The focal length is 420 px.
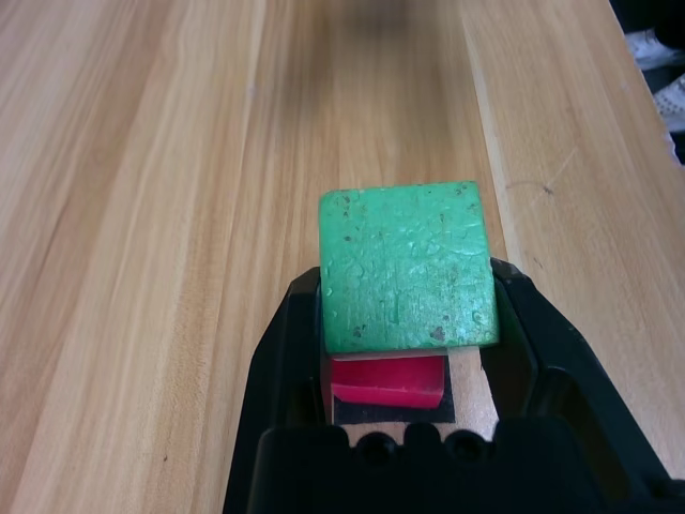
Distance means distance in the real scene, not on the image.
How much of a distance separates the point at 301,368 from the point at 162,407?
13.5 cm

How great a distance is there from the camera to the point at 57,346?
208 mm

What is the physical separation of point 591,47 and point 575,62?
0.63 inches

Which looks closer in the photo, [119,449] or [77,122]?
[119,449]

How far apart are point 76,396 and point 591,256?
0.246 meters

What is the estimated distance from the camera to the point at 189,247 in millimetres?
224

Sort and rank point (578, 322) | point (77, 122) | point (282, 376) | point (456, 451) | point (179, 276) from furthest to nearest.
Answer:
point (77, 122) > point (179, 276) > point (578, 322) > point (282, 376) > point (456, 451)

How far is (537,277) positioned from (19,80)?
376mm

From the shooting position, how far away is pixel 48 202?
25.3cm

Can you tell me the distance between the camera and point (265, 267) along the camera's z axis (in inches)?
8.38

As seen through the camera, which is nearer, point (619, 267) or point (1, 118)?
point (619, 267)

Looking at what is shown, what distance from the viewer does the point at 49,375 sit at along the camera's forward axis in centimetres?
20.1

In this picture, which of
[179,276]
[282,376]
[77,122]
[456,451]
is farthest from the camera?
[77,122]

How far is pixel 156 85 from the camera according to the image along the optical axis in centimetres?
28.9

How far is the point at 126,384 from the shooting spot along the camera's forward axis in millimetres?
194

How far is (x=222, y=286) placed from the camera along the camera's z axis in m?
0.211

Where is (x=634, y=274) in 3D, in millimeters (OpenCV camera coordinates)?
(129, 7, 186)

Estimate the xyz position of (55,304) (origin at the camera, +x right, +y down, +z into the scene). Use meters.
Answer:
(-0.150, 0.024, 0.219)

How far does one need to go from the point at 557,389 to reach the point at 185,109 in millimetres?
270

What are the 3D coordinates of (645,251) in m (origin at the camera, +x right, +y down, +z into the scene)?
(0.137, -0.004, 0.190)

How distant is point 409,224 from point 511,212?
0.126 metres

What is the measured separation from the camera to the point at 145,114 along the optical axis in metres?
0.277

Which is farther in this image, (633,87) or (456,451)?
(633,87)
